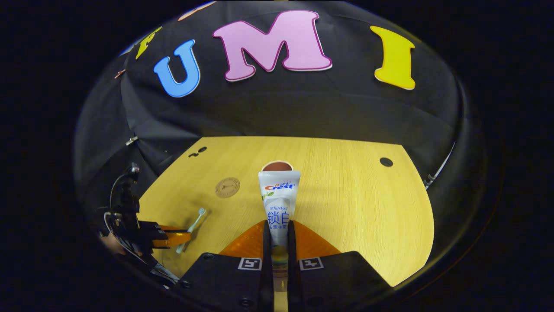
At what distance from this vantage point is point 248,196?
39.6 centimetres

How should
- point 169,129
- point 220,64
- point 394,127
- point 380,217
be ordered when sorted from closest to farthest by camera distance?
point 380,217 < point 220,64 < point 394,127 < point 169,129

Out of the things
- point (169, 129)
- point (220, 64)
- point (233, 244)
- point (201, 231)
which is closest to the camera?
point (233, 244)

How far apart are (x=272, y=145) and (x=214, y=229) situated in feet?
1.447

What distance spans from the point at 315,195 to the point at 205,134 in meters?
0.718

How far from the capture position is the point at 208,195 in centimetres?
41.6

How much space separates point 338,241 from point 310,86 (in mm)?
502

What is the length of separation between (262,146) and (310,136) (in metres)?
0.220

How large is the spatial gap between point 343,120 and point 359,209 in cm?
36.2

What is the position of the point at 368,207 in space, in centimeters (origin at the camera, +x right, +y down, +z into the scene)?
(23.9, 14.1, 29.0)

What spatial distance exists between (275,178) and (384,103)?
0.486 metres

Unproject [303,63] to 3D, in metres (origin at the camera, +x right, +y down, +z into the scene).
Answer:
(0.078, -0.331, 0.324)

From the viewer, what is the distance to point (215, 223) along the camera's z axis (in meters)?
0.323

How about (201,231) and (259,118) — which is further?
(259,118)

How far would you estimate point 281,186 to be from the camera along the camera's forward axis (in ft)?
0.523

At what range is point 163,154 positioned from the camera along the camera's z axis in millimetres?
752

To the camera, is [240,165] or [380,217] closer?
[380,217]

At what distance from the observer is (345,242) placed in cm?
23.0

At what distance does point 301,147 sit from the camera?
0.560 m

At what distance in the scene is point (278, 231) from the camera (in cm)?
11.9

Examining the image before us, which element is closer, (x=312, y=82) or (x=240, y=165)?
(x=312, y=82)

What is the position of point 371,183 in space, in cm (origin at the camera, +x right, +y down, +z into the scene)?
(28.4, 8.1, 35.0)

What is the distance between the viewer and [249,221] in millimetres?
322
